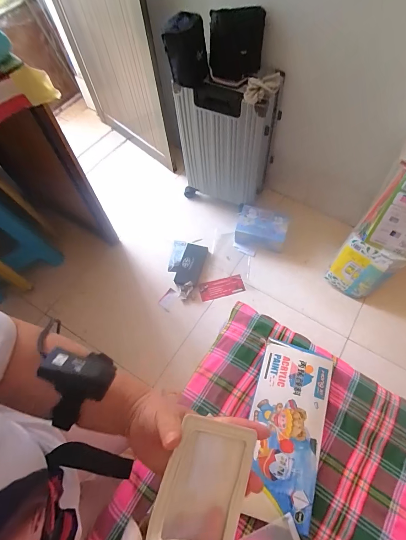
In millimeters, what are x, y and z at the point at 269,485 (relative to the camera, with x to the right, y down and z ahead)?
(123, 391, 470)

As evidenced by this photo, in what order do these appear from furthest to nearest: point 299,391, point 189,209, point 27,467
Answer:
point 189,209
point 299,391
point 27,467

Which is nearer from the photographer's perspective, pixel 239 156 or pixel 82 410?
pixel 82 410

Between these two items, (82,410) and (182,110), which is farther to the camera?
(182,110)

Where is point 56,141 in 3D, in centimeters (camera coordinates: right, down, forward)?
(-47.7, -42.3, 102.4)

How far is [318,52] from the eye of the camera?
44.11 inches

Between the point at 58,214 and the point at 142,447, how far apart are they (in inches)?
54.52

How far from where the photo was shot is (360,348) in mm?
1098

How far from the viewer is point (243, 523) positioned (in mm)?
459

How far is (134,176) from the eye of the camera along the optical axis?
186.9 cm

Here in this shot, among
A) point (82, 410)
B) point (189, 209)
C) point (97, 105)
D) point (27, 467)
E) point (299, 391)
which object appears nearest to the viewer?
point (27, 467)

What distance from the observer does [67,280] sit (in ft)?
4.623

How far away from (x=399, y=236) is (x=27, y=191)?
62.32 inches

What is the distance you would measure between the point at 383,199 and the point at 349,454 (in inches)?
34.06

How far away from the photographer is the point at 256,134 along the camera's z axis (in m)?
1.135

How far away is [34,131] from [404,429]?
4.309ft

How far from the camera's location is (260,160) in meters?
1.297

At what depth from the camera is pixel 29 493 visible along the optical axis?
212 mm

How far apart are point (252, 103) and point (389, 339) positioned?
107.2 cm

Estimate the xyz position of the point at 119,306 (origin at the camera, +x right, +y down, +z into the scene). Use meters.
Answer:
(-0.376, 0.177, 1.343)

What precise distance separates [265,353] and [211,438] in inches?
13.12

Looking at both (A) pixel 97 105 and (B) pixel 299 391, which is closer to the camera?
(B) pixel 299 391

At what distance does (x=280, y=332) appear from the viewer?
631 mm
